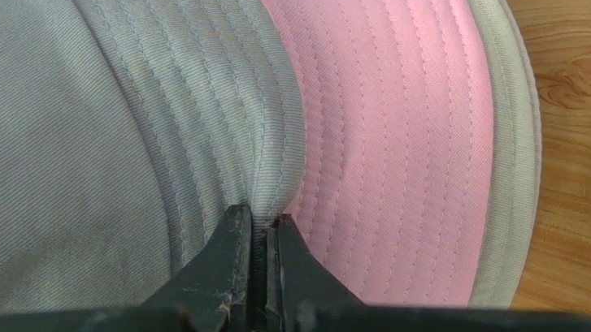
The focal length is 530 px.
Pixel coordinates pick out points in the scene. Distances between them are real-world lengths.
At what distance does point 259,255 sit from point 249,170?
0.080ft

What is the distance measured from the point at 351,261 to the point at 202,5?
7.9 cm

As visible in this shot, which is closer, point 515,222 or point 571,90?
point 515,222

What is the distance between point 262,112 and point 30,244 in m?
0.063

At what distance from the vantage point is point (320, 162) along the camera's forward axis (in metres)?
0.146

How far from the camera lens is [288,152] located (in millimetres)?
127

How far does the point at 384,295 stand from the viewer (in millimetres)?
149

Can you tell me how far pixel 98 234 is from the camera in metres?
0.125

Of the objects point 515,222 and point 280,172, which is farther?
point 515,222

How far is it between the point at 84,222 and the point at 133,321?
0.324 ft

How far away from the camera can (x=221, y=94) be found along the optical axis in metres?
0.128

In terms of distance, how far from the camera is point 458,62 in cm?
14.9

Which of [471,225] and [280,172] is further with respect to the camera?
[471,225]

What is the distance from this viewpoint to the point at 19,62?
0.124 meters

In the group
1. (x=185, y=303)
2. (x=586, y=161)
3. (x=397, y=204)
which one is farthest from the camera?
(x=586, y=161)

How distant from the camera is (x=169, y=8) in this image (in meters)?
0.130

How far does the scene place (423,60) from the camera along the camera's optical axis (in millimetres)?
151

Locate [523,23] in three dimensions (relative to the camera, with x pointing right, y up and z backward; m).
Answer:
(0.127, 0.080, -0.299)

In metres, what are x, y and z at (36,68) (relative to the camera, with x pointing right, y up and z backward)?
(-0.064, 0.024, -0.125)

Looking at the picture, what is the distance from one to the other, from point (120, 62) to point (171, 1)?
20 millimetres

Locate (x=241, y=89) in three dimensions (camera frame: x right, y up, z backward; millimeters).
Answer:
(-13, 19, -127)

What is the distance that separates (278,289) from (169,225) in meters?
0.050

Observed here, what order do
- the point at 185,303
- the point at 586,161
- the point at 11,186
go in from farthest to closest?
the point at 586,161 → the point at 11,186 → the point at 185,303
